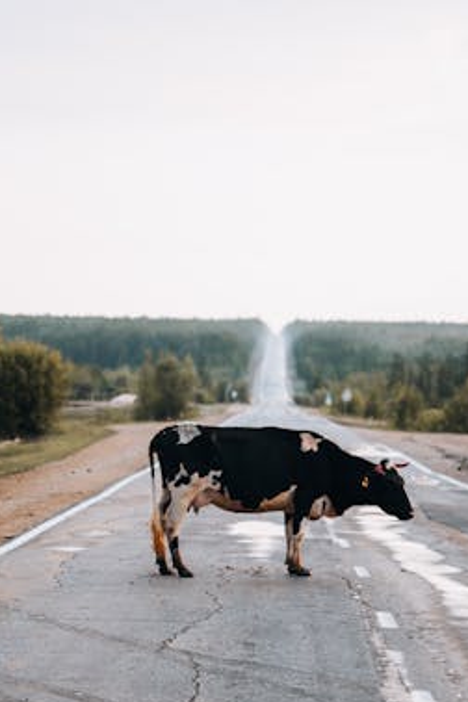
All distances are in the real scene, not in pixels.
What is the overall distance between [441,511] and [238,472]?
10.7 m

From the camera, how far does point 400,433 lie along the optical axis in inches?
2727

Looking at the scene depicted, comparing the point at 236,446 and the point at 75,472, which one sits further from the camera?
the point at 75,472

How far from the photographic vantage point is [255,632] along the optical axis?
1068 cm

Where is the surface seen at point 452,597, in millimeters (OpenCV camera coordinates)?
(2370, 2677, 13051)

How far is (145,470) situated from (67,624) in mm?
24429

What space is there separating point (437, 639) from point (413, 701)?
233 cm

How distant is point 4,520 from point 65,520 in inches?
44.3

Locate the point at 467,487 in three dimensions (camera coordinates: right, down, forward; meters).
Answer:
(5.98, 3.51, 30.87)

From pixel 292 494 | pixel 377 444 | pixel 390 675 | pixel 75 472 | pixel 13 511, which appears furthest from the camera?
pixel 377 444

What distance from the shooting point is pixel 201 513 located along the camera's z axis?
74.1ft

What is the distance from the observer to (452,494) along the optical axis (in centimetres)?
2813

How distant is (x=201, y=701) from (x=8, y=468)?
3059cm

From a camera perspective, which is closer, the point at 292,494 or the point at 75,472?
the point at 292,494

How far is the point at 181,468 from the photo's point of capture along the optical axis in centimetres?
1384

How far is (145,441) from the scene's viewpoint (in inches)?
2152

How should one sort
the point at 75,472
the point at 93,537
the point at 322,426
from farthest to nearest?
the point at 322,426 > the point at 75,472 > the point at 93,537

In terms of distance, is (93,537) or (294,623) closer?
(294,623)

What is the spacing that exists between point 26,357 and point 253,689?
68.2m

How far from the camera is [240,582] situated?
13756mm

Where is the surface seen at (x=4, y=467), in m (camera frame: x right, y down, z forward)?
(-7.36, 3.74, 39.12)

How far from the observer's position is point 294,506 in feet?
46.2

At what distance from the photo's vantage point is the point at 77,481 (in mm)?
31416
